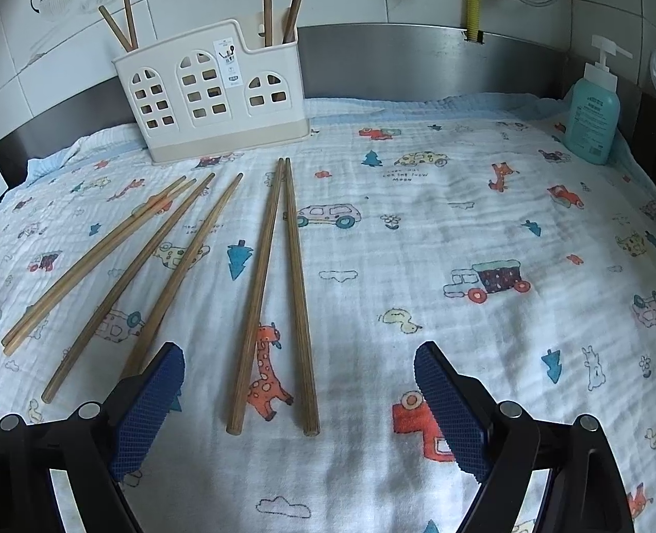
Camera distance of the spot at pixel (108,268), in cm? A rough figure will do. In this image, the depth of the spot at pixel (108,268) is roughly 21 cm.
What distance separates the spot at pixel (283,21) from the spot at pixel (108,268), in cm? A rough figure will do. As the crow flies, the spot at pixel (283,21) to the spot at pixel (108,268) is 30 cm.
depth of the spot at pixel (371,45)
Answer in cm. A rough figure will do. The scene depth at the spot at pixel (371,45) is 34 cm.
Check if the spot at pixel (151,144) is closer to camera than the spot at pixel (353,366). Nope.
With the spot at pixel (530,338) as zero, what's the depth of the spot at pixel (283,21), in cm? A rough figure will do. The front-to-back separation from the spot at pixel (530,338) back to the spot at pixel (283,21) is 12 cm.
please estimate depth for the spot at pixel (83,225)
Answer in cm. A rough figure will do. The spot at pixel (83,225) lies at roughly 25 cm from the camera.
